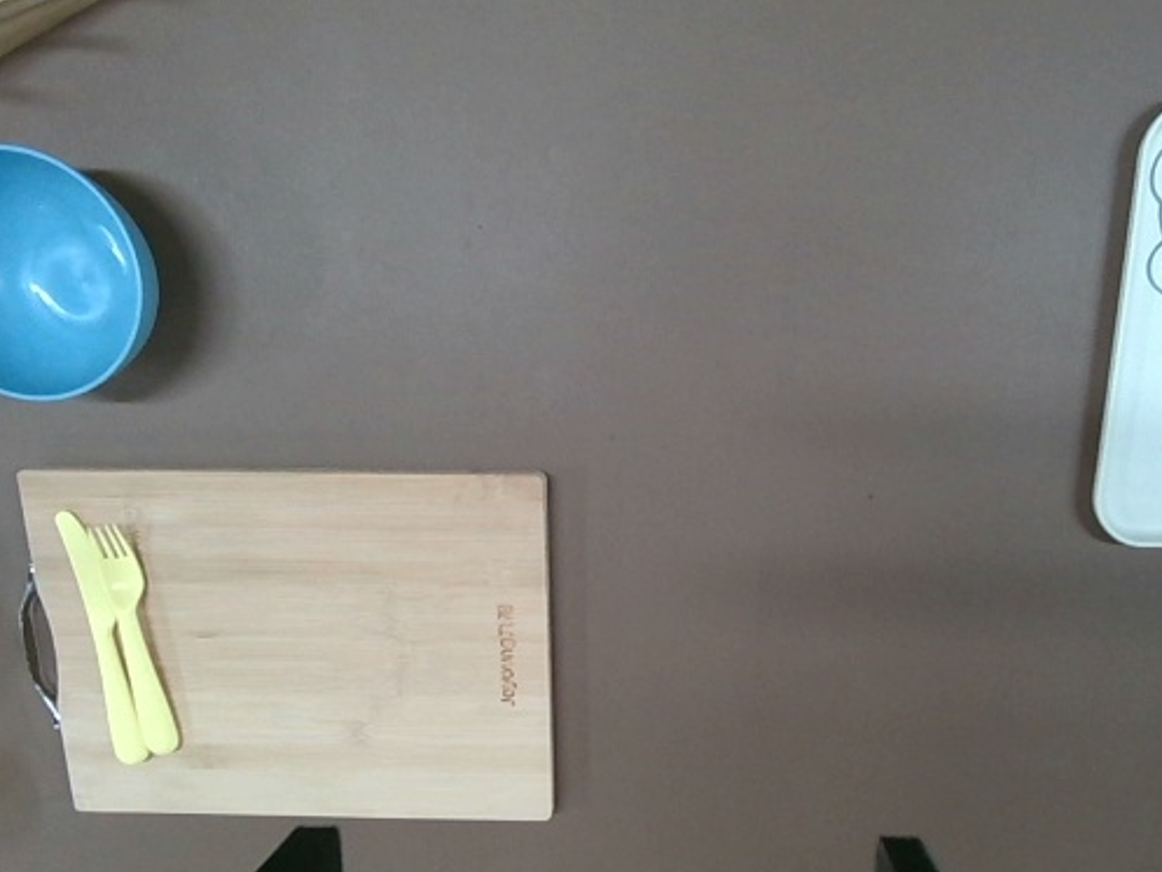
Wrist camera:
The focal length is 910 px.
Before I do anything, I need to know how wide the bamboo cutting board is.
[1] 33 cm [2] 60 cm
1
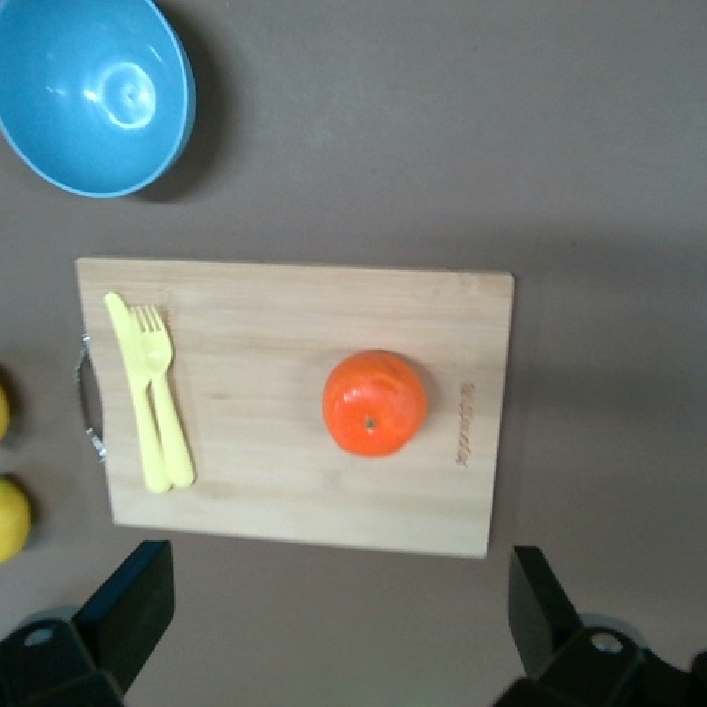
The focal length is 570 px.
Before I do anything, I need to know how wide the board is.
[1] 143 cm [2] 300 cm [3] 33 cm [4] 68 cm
3
